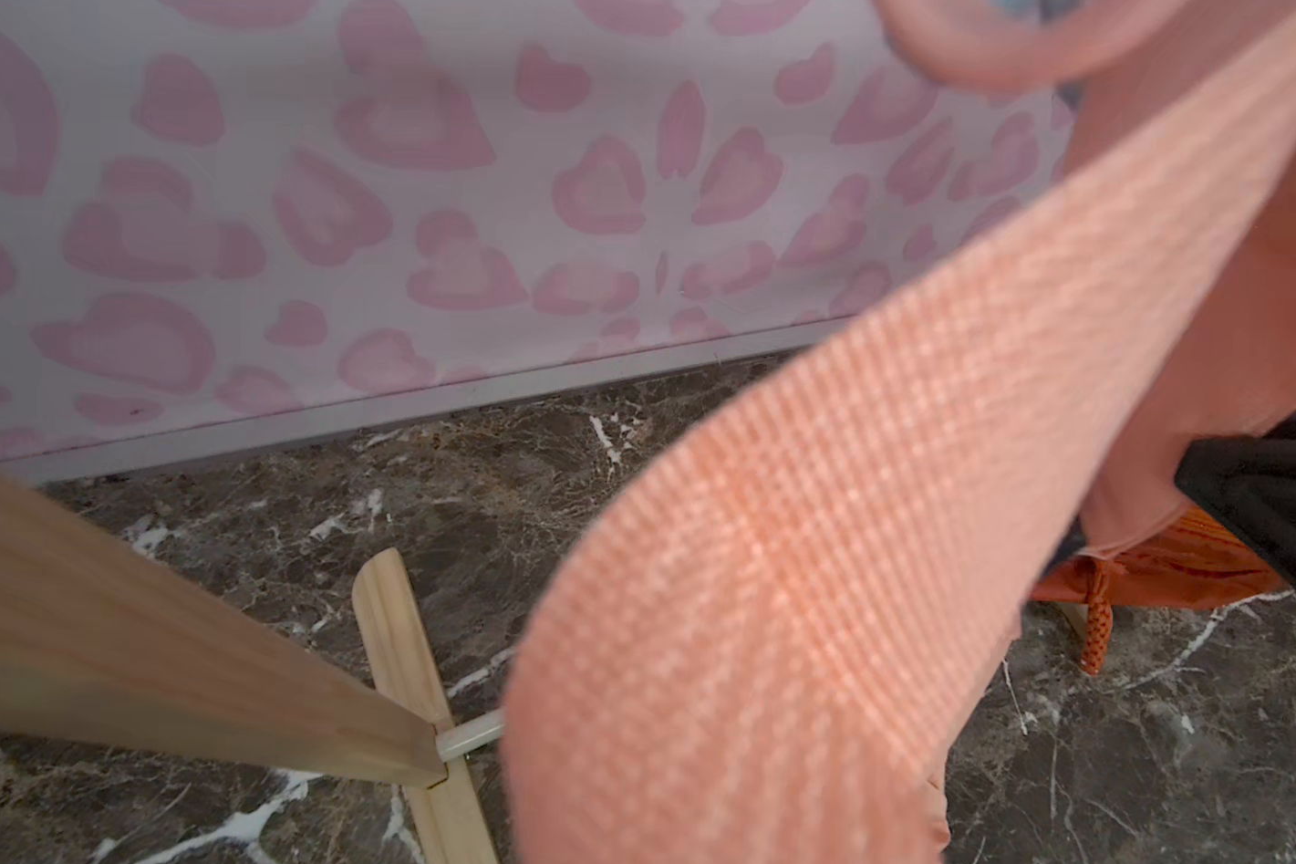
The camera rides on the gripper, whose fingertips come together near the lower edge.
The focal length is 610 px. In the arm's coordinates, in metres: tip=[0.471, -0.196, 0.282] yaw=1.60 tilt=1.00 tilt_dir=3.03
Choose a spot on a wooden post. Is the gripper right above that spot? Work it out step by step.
Wooden post: at (34, 629)
Where the gripper would land: (614, 858)
Error right in the picture ~ -0.090 m
Error up in the picture ~ 0.021 m
Picture right, in the arm's axes = (cos(yaw), sin(yaw)) = (cos(1.60), sin(1.60)) = (-0.029, 1.000)
Picture up, in the arm's axes = (-sin(yaw), cos(yaw)) = (-1.000, -0.029)
Move = error right * picture right + error up * picture up = -0.090 * (-0.029, 1.000) + 0.021 * (-1.000, -0.029) = (-0.018, -0.091) m
Target = tip + move = (0.471, -0.196) + (-0.018, -0.091) = (0.453, -0.287) m
Distance to move = sqrt((-0.018)**2 + (-0.091)**2) = 0.093 m
Lined up (within 0.02 m)? 0.093 >= 0.02, so no
